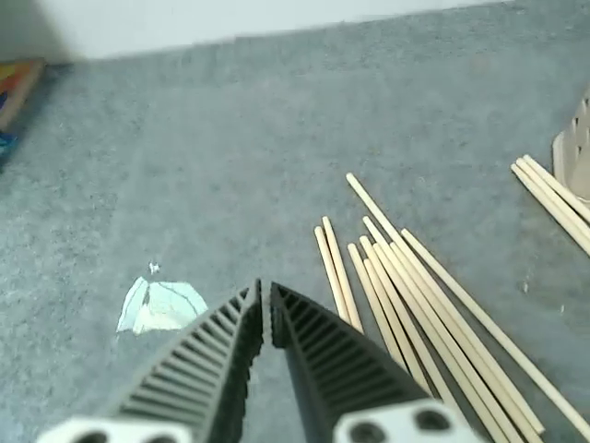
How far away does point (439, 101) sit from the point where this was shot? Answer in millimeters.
Depth: 353 mm.
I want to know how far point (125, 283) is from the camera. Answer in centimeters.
Maybe 29.2 cm.
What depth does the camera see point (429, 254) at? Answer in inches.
Roughly 10.4 in from the viewpoint.
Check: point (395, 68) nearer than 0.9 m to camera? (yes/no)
yes
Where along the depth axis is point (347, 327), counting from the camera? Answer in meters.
Depth: 0.105 m.
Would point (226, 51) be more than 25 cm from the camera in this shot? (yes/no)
yes
